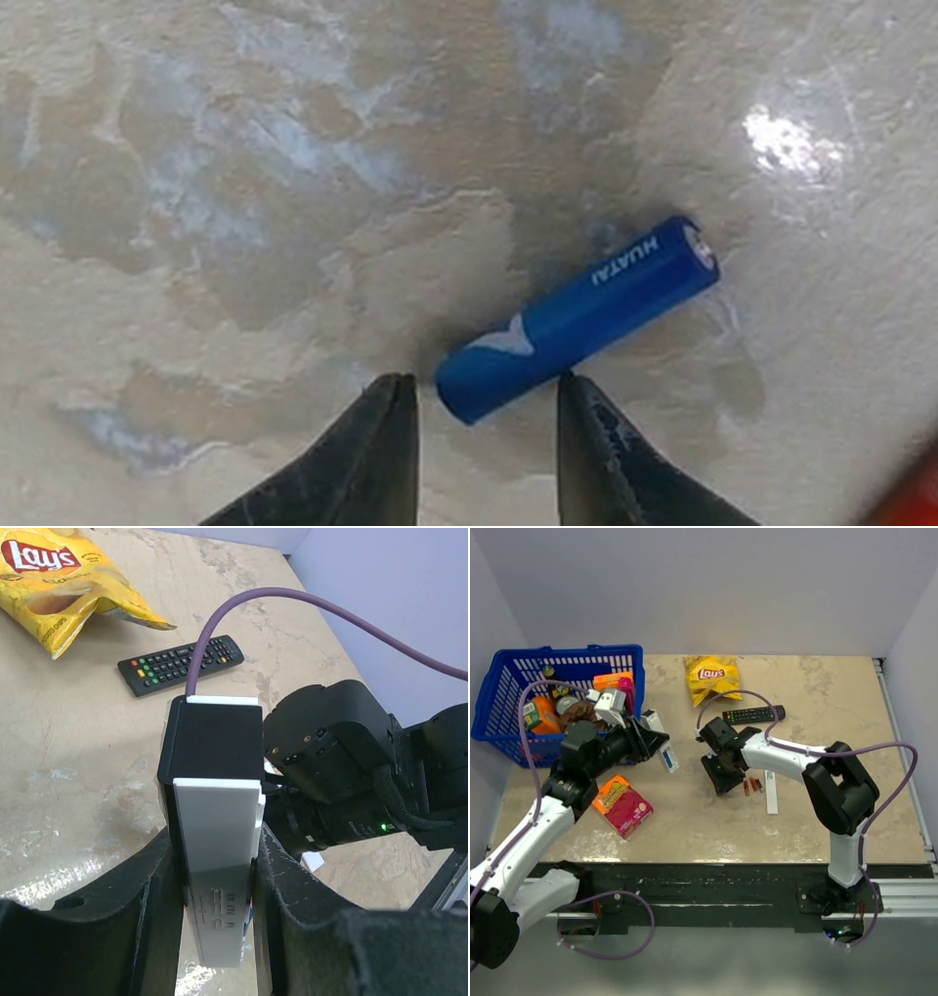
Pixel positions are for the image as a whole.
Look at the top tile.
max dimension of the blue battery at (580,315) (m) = 0.044
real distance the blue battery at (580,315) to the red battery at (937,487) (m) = 0.063
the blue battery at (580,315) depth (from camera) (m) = 0.139
